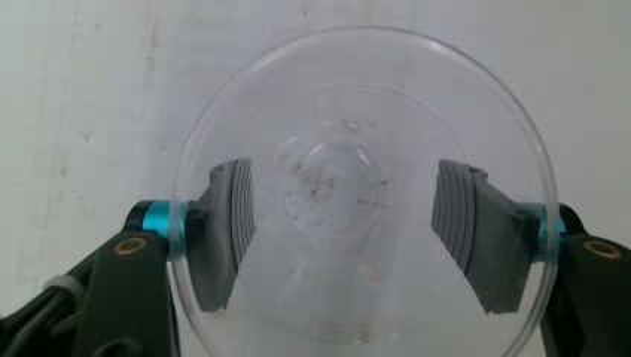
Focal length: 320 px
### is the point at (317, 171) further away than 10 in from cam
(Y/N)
N.

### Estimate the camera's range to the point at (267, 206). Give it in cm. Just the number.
14.2

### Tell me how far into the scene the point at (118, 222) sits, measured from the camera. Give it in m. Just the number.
0.153

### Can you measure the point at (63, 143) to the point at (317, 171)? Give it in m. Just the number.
0.123

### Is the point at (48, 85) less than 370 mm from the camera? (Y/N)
Y.

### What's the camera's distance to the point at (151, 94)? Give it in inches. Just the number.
6.0

